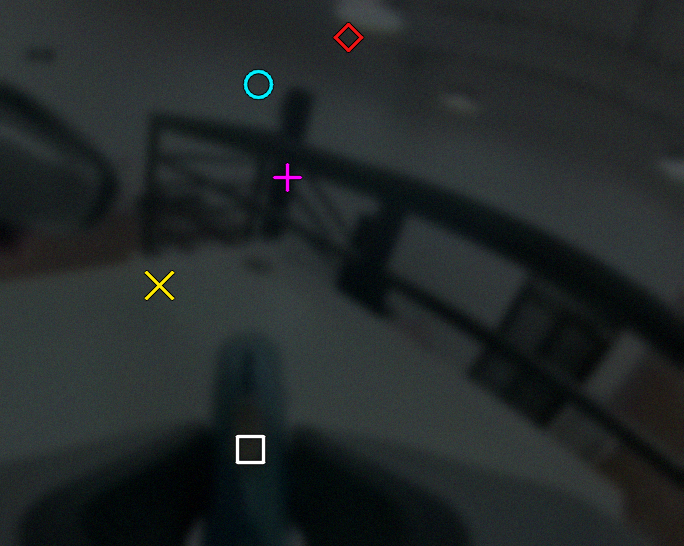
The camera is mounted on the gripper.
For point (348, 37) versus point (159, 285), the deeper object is point (348, 37).
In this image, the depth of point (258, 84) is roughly 3.06 meters.
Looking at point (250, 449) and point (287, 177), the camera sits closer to point (250, 449).
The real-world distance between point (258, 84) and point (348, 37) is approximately 1.61 meters.
